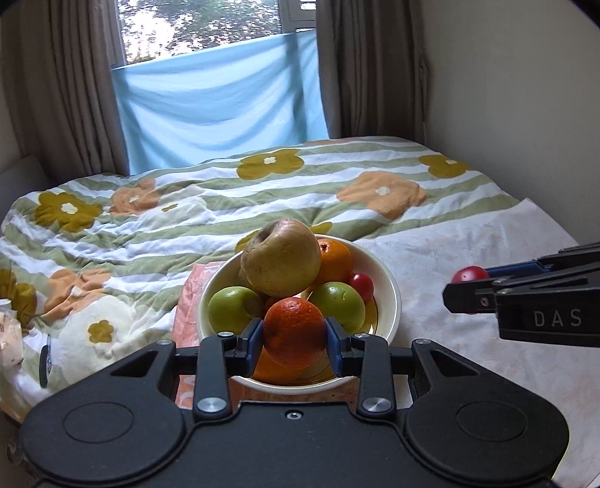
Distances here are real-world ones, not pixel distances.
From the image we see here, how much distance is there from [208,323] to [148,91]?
57.87 inches

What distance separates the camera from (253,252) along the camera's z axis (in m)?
0.23

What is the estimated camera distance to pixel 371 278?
0.29m

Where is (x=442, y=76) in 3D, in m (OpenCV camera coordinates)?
(0.736, -0.911, 1.014)

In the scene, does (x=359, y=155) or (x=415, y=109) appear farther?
(x=415, y=109)

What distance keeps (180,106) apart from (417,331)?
4.972ft

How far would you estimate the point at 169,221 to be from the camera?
852mm

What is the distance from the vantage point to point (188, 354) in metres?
0.10

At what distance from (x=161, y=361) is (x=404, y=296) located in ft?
0.89

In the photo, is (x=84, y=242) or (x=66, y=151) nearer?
(x=84, y=242)

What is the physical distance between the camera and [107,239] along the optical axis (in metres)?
0.81

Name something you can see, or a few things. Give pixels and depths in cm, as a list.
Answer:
- dark orange mandarin [294, 330]: 13.2 cm
- small red fruit [362, 285]: 27.4 cm
- cream bowl [390, 297]: 26.1 cm
- floral quilt [188, 210]: 87.6 cm

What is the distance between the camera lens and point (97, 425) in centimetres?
4.4

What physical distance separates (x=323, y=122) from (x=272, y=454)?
1677 mm

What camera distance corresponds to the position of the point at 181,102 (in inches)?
48.25

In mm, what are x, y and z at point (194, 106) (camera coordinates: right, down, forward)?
(-528, -822, 1259)

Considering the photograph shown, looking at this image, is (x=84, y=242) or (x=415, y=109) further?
(x=415, y=109)

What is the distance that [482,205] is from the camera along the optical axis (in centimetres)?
69.8
